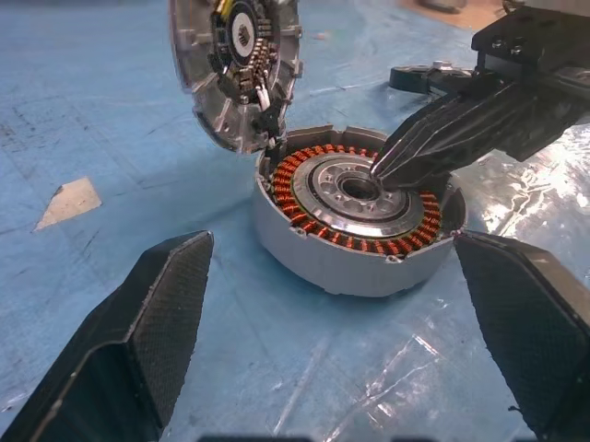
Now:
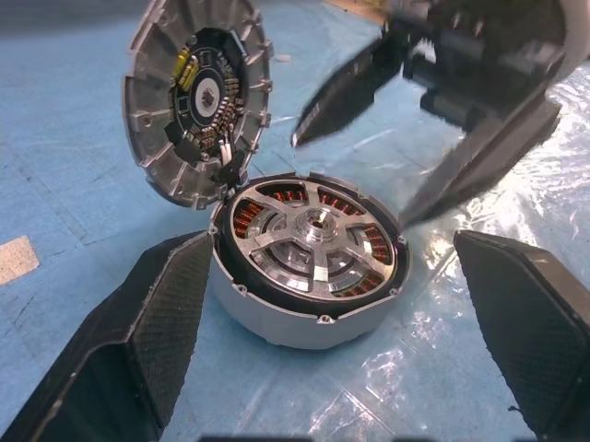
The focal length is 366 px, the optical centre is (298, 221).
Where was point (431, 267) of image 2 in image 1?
[492, 228]
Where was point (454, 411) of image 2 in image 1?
hidden
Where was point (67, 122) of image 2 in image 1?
[119, 81]
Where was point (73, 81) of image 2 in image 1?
[121, 48]
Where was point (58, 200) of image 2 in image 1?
[115, 148]
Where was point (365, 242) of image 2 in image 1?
moved
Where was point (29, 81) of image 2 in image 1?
[79, 46]
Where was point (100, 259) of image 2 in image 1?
[161, 201]
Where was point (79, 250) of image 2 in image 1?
[139, 193]
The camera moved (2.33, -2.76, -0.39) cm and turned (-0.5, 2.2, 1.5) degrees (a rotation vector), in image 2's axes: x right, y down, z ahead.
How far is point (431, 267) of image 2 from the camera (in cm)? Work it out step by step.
Match in image 1: (492, 228)
Lens distortion: small
Without the rotation = (492, 228) rotated by (0.5, -2.2, -1.5) degrees = (474, 220)
Shift in y = 220 - 267 = -47 px
Pixels from centre = 220 - 221 = -1 px
Depth = (focal length × move down - pixels from centre × move ahead) / shift = (366 × (-2.76) - (-1) × (-0.39)) / (-47) = (-1010.16 - 0.39) / (-47) = -1010.55 / (-47) = 21.5 cm
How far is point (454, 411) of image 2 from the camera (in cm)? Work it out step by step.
Match in image 1: hidden, so can't triangulate
Depth by eye ≈ 15.6 cm
